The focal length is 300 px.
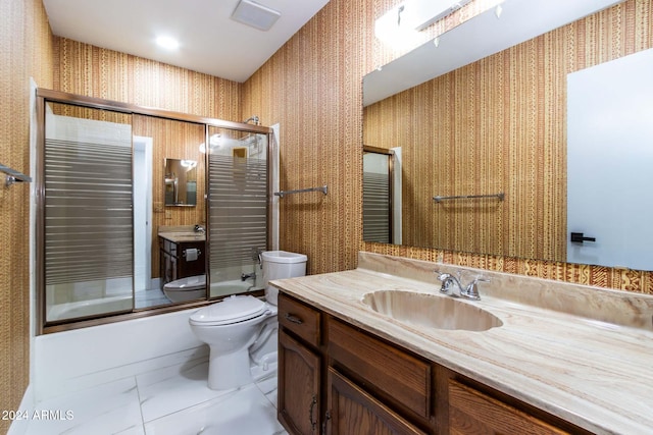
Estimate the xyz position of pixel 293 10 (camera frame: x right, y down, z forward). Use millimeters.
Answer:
(-229, -1432, 2086)

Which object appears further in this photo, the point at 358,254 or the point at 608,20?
the point at 358,254

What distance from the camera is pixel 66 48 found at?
248 centimetres

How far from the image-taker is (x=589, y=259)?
93 cm

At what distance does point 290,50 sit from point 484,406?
2.59 meters

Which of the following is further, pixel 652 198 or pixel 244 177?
pixel 244 177

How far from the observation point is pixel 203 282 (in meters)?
2.72

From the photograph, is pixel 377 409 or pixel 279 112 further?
pixel 279 112

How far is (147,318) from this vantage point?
213 centimetres

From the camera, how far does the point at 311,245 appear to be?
7.13ft

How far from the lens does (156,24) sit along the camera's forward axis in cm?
226

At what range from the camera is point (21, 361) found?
5.12ft

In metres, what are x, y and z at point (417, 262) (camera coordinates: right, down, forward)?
(0.42, 0.21, 1.40)

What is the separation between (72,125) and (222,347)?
5.83 ft

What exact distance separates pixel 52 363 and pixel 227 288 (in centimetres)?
114

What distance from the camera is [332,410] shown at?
3.50 ft

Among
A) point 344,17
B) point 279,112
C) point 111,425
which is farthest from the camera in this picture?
point 279,112

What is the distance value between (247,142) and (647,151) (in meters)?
2.48

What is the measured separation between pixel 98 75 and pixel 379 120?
2.55 m

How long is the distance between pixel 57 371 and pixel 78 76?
227 centimetres

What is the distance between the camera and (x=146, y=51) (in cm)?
265

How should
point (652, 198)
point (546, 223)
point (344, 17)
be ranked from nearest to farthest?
point (652, 198) < point (546, 223) < point (344, 17)

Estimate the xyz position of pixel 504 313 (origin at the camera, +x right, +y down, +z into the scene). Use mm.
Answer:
(576, 310, 976)
